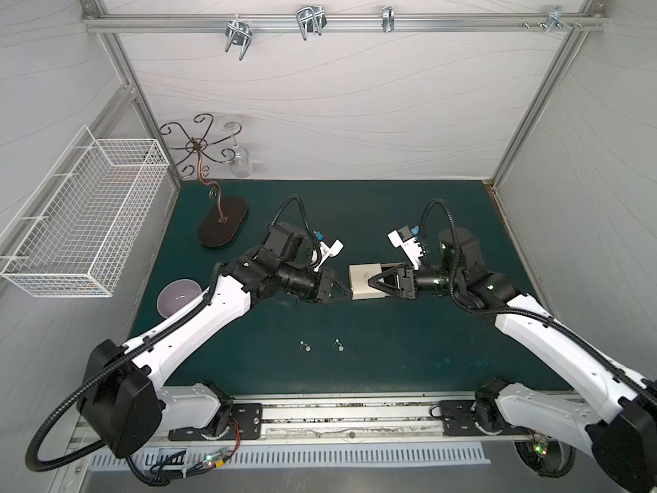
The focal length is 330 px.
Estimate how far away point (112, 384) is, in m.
0.444
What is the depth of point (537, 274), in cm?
105.2
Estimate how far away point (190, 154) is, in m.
0.872
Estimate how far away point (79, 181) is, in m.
0.723
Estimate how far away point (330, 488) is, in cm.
67.5
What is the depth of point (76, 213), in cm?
71.8
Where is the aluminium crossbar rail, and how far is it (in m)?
(91, 22), 0.783 m
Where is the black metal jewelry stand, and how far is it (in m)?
(214, 232), 1.073 m
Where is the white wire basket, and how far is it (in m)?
(73, 237), 0.692 m
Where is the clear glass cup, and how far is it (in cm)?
(240, 165), 101.7 cm
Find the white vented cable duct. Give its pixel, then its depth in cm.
(260, 456), 71.0 cm
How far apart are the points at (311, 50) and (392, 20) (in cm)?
22.9
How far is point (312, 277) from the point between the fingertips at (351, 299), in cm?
11.1
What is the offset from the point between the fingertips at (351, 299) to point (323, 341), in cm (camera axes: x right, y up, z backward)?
-6.0, -14.8, -14.9
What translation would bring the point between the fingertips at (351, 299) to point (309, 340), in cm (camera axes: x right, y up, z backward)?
-9.8, -14.3, -15.0
